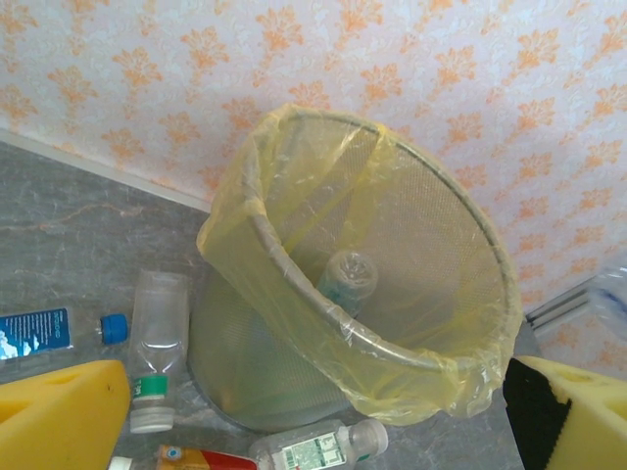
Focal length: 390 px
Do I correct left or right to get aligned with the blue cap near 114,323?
Left
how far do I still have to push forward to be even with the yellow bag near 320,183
Around 34.3 centimetres
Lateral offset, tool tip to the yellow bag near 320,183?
Right by 0.7 centimetres
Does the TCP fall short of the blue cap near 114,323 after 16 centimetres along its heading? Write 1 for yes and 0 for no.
1
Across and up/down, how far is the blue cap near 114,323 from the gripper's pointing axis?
Left by 20.8 centimetres, down by 18.4 centimetres
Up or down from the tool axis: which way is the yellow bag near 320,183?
Down
